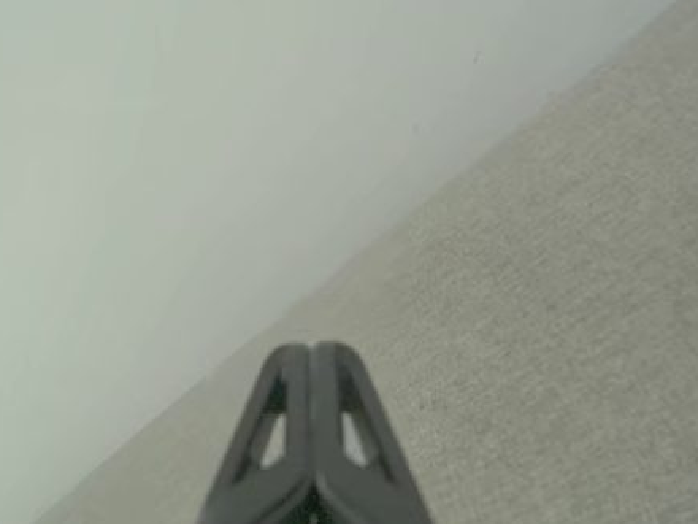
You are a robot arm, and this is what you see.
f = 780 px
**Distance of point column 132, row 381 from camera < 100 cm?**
yep

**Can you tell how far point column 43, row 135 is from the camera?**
~62.7 cm

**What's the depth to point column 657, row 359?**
~23.8 cm

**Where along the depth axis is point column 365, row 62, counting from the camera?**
~60.4 cm

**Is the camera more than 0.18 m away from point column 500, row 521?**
yep

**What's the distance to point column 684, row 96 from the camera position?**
~32.5 cm

